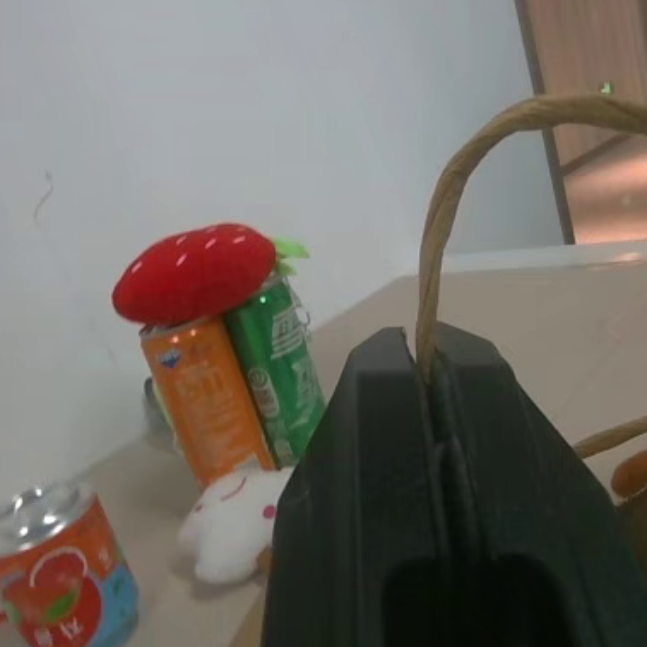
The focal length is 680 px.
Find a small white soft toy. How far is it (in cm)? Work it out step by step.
Location: (226, 528)
Opposite edges: (212, 582), (244, 472)
Apparent span = √((244 − 212)² + (582 − 472)²) = 115 px
Actual span ≈ 6.8 cm
Distance = focal length × actual span / apparent span = 680 × 6.8 / 115 = 40.2 cm
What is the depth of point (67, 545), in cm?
34.4
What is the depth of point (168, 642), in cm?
35.4
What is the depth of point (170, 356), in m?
0.435
